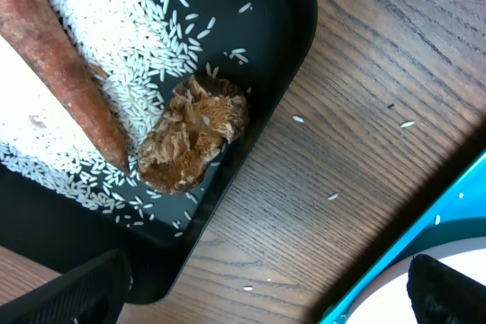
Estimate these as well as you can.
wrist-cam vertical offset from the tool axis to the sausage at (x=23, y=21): Up: 72 mm.
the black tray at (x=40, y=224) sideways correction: Left: 137 mm.
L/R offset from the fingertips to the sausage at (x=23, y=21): Left: 107 mm.
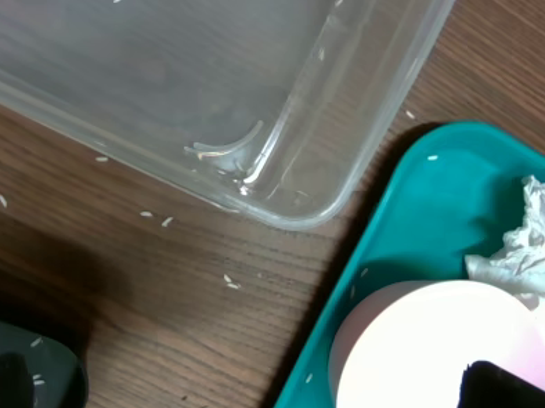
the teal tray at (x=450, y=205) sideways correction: Right: 120 mm.
